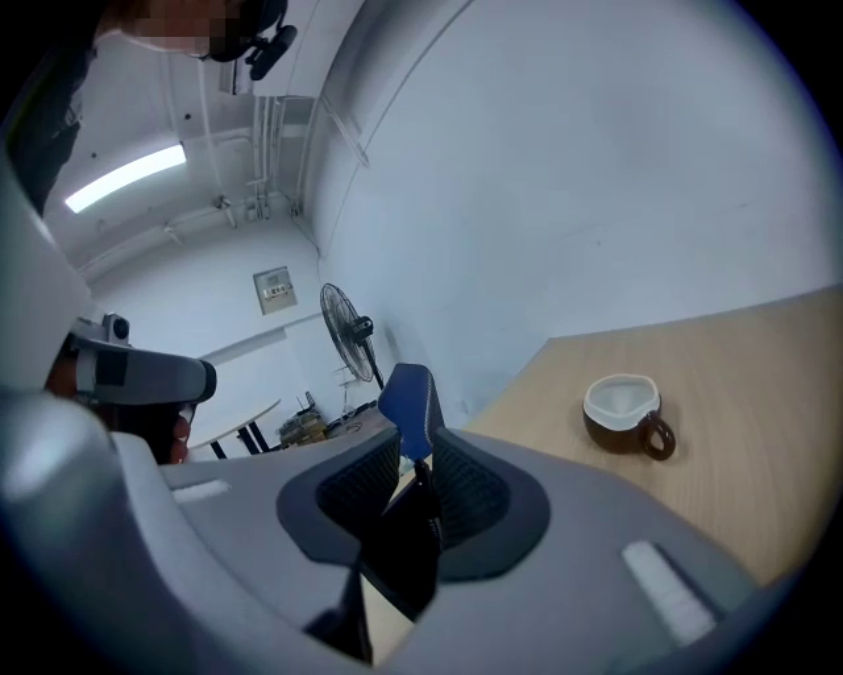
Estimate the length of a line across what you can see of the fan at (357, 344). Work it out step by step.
Real span ~ 82.1 cm
Opposite edges: (333, 285), (371, 379)
Span in pixels = sqrt((371 - 333)**2 + (379 - 285)**2) = 101 px
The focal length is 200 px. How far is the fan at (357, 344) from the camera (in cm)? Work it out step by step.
Depth = focal length * real span / span in pixels = 200 * 82.1 / 101 = 162.6 cm
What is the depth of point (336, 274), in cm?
219.9
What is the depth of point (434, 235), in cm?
90.3
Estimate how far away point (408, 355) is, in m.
1.47
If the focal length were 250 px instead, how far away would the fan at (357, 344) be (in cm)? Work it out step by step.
Depth = focal length * real span / span in pixels = 250 * 82.1 / 101 = 203.2 cm
